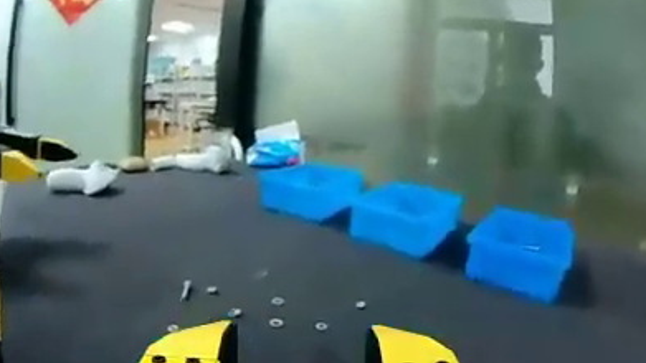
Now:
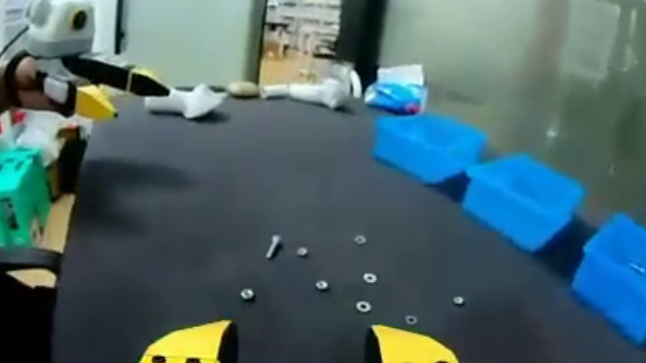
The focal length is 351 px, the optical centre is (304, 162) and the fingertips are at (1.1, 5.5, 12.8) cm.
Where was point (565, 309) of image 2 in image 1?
[464, 291]
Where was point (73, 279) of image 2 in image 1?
[15, 341]
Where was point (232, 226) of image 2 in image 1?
[148, 280]
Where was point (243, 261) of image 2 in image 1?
[163, 305]
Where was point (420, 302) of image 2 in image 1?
[327, 311]
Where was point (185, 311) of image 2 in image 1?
[122, 355]
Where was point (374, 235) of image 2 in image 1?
[275, 268]
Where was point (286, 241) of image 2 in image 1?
[197, 283]
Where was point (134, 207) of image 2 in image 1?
[55, 276]
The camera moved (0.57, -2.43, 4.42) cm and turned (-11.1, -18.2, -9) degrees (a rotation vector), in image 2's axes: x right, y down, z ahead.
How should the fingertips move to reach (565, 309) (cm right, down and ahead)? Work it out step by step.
Same point in image 1: (464, 291)
Lens distortion: too large to triangulate
Depth by eye: about 23.1 cm
Right of the camera: about 23.6 cm
Down from the camera: about 13.3 cm
Offset = (right, down, depth) - fingertips = (23.6, 13.3, 23.1) - (1.1, 5.5, 12.8) = (22.5, 7.8, 10.3) cm
Is that point where the fingertips would close? no
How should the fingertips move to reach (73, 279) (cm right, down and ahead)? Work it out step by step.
Same point in image 1: (15, 341)
Lens distortion: too large to triangulate
Depth by eye: about 20.7 cm
Right of the camera: about -17.1 cm
Down from the camera: about 8.6 cm
Offset = (right, down, depth) - fingertips = (-17.1, 8.6, 20.7) - (1.1, 5.5, 12.8) = (-18.2, 3.1, 7.9) cm
Is that point where the fingertips would close? no
